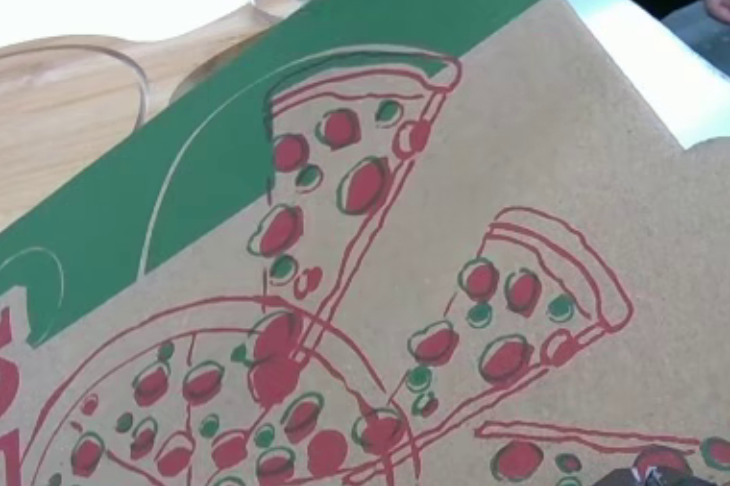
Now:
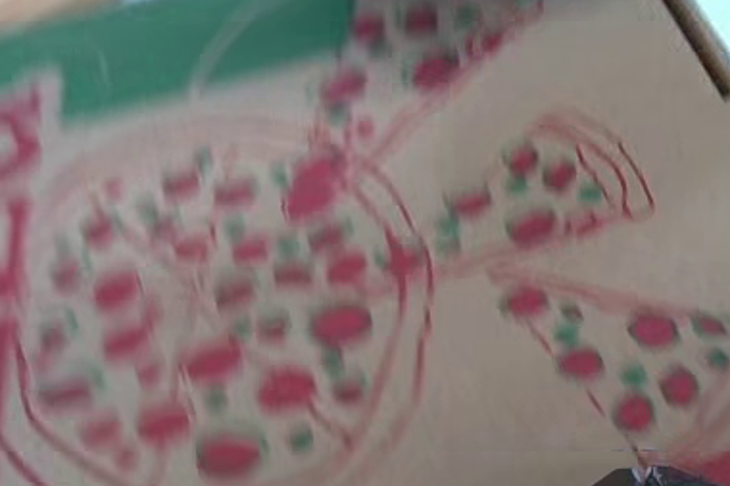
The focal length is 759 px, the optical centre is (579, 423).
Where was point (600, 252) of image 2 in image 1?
[584, 379]
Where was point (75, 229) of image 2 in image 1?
[64, 460]
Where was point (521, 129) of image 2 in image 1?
[472, 243]
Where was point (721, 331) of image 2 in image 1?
out of view
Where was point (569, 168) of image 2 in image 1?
[532, 280]
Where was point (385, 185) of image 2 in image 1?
[345, 343]
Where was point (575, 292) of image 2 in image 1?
[568, 437]
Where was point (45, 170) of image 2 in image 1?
[27, 399]
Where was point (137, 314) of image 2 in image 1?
out of view
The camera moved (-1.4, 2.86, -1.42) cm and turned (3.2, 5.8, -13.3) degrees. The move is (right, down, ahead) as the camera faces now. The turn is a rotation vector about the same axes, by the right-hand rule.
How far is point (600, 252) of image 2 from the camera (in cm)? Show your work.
In image 1: (584, 379)
Lens distortion: small
With the camera's turn undone = (584, 379) rotated by (-3.2, -5.8, 13.3) degrees = (513, 414)
Shift in y = 414 - 252 = 162 px
Pixels from centre = 414 - 423 = -9 px
Depth = (focal length * move down - pixels from centre * move ahead) / shift = (759 * 2.86 - (-9) * (-1.42)) / 162 = (2170.74 - 12.78) / 162 = 2157.96 / 162 = 13.3 cm
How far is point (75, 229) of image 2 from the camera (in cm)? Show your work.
In image 1: (64, 460)
Lens distortion: too large to triangulate
Depth ≈ 14.9 cm
